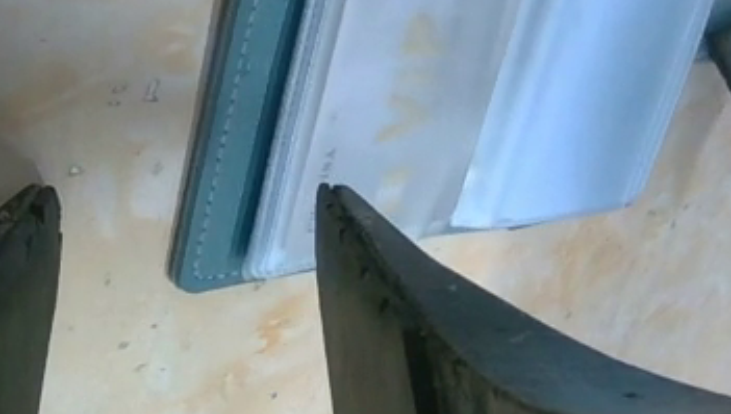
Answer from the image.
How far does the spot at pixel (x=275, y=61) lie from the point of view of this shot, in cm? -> The spot at pixel (x=275, y=61) sits about 16.3 centimeters away.
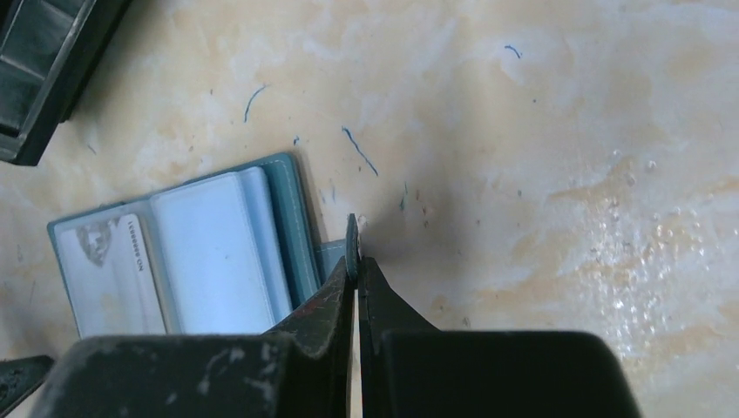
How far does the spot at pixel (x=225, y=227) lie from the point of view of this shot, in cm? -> The spot at pixel (x=225, y=227) sits about 16.2 centimeters away.
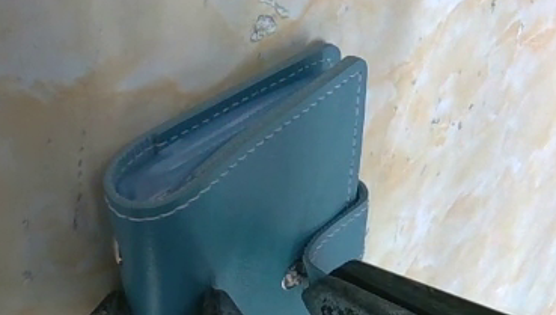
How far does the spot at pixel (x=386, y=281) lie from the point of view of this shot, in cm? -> The spot at pixel (x=386, y=281) sits about 15.1 centimeters away.
